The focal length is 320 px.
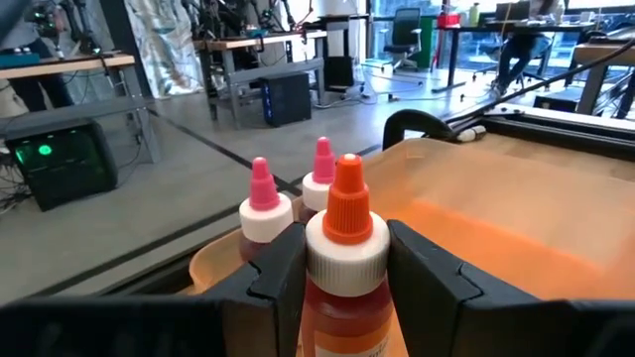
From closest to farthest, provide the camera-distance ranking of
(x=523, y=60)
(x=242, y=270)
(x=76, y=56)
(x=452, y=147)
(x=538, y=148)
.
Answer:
(x=242, y=270), (x=452, y=147), (x=538, y=148), (x=76, y=56), (x=523, y=60)

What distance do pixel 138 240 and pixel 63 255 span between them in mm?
355

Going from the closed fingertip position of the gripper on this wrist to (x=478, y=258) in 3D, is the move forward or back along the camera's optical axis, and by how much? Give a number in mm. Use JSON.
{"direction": "forward", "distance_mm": 148}

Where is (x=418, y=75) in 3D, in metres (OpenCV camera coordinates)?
(1.422, -1.528, 4.617)

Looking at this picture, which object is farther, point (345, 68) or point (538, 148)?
point (345, 68)

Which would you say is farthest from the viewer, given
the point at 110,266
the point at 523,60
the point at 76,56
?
the point at 523,60

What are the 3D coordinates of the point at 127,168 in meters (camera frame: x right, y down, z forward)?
(-1.523, -0.109, 2.532)

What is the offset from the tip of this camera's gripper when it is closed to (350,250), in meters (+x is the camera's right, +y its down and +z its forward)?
(-0.001, 0.001, -0.017)

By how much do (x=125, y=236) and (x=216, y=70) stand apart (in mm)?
2133

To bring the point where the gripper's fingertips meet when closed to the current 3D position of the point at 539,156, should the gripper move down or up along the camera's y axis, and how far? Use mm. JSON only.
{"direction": "up", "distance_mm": 53}

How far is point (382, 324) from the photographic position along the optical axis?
10.6cm

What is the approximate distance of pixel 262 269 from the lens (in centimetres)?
7.1

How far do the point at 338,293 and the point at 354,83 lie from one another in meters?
4.187

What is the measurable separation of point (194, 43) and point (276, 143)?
1.385 meters

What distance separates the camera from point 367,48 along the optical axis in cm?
481.6

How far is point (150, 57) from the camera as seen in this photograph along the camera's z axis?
153.46 inches

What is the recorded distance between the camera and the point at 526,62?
3275 millimetres

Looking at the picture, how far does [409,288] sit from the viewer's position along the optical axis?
81 millimetres

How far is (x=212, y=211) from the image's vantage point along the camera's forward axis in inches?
74.80

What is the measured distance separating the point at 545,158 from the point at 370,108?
3.303 m

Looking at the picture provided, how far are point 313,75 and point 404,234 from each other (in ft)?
12.633

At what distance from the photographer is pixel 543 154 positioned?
0.426 meters

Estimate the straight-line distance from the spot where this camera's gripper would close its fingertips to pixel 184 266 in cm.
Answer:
18.4

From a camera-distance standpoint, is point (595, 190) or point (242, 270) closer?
point (242, 270)

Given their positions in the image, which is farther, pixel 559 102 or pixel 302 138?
pixel 302 138

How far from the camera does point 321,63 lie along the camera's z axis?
3571 mm

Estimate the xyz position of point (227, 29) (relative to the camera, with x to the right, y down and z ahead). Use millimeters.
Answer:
(-895, -1489, 3116)
